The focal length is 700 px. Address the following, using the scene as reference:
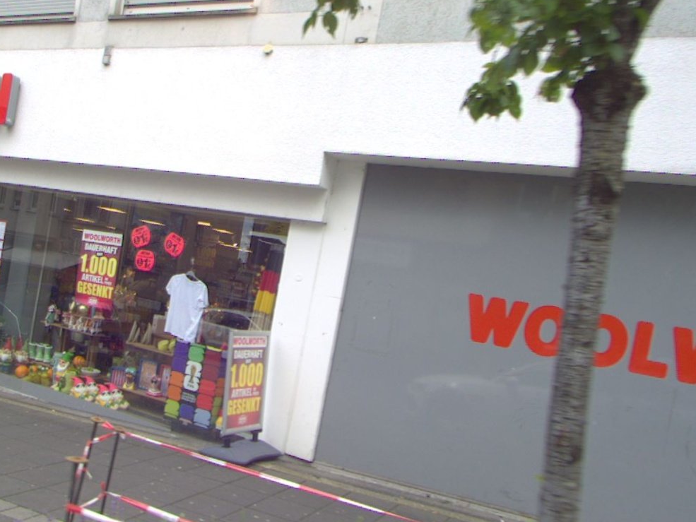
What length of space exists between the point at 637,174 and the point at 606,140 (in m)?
0.16

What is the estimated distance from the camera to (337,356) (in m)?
6.58

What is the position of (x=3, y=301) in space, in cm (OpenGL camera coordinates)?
(-468, -50, -886)

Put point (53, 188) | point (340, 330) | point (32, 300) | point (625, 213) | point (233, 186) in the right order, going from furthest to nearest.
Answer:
1. point (32, 300)
2. point (53, 188)
3. point (233, 186)
4. point (340, 330)
5. point (625, 213)

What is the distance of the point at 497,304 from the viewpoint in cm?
612

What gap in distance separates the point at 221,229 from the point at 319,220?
937cm

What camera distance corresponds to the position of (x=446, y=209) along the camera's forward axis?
6.39 metres

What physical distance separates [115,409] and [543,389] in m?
4.45

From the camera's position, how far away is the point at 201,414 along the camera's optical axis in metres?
7.03

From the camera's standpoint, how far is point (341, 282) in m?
6.62

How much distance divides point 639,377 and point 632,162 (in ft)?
12.7

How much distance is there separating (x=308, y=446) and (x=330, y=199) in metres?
2.25

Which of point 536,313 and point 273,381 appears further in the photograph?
point 273,381

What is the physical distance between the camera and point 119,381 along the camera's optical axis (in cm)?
802

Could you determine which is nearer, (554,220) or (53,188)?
(554,220)

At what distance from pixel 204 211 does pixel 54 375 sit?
2958 mm

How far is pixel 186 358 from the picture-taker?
7.20m

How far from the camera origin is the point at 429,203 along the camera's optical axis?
6435mm

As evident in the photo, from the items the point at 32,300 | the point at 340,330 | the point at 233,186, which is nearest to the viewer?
the point at 340,330

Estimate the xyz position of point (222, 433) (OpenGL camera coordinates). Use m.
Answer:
(-1.11, -1.47, -6.02)

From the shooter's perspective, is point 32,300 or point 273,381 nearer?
point 273,381

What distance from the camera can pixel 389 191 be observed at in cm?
657

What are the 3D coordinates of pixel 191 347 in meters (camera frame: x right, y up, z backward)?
(-1.65, -0.87, -7.15)
